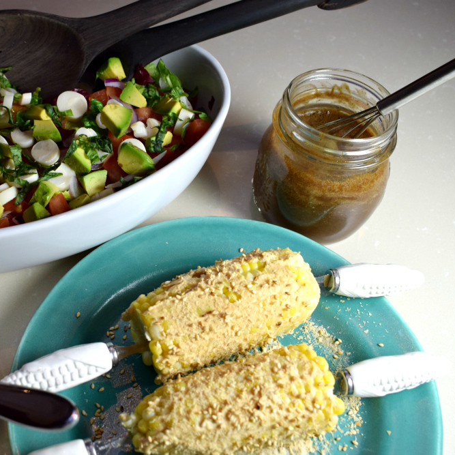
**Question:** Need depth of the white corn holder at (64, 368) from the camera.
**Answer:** Roughly 12.5 in.

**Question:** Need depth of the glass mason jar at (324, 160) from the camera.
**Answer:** Roughly 14.6 in.

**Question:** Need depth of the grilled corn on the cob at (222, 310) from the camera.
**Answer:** Roughly 13.4 in.

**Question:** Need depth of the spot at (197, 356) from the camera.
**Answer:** Roughly 13.3 in.

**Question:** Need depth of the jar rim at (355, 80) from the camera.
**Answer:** Roughly 16.0 in.

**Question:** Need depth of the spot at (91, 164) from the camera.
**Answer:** Roughly 15.5 in.

